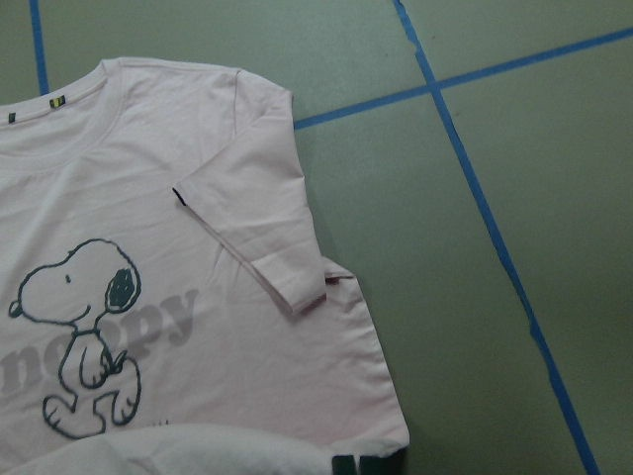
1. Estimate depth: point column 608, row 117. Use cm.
Its depth is about 45.3cm.
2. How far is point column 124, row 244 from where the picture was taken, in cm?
About 43.4cm.
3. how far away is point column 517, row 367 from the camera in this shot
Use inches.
I'd estimate 15.2in.
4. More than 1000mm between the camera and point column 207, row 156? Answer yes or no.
no
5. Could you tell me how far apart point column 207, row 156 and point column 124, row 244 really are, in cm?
I get 11.7cm.
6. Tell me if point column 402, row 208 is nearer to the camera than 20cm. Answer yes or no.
no
